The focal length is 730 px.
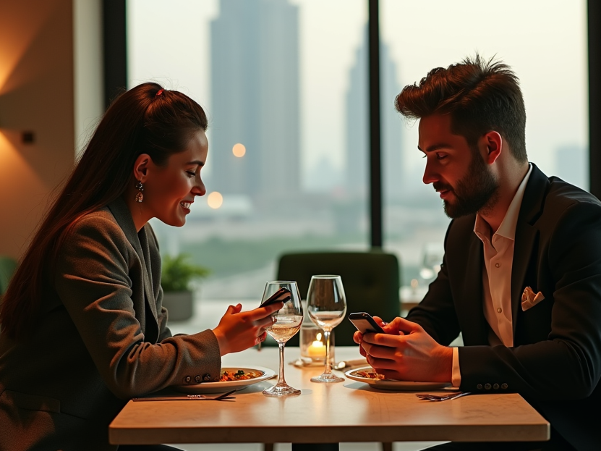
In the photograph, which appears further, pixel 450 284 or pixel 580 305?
pixel 450 284

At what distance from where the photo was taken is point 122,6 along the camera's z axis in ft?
15.3

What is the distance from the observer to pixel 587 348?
1.52 metres

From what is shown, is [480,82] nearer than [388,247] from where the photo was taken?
Yes

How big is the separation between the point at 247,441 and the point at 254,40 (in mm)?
3665

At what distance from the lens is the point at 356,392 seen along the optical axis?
158 centimetres

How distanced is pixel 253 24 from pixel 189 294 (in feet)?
5.72

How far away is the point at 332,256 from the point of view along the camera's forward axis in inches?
124

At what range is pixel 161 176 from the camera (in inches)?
72.3

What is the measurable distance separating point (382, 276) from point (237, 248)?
1763 mm

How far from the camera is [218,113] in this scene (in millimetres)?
4621

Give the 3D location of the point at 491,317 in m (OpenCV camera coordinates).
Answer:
(0.52, 0.25, 1.96)

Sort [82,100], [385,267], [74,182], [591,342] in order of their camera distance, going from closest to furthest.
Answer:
[591,342] < [74,182] < [385,267] < [82,100]

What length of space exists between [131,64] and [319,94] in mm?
1244

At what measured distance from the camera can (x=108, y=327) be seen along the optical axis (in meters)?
1.53

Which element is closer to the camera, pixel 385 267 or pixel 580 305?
pixel 580 305

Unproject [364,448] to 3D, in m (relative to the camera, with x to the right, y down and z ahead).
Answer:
(0.34, 1.19, 3.88)

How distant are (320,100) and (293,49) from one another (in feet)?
1.20

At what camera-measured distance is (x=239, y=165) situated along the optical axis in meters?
4.63

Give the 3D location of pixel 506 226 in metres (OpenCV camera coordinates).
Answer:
(0.54, 0.00, 1.90)

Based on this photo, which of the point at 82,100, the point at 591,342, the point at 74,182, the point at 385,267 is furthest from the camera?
the point at 82,100

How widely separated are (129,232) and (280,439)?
727mm

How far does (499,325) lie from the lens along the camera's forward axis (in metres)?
1.92
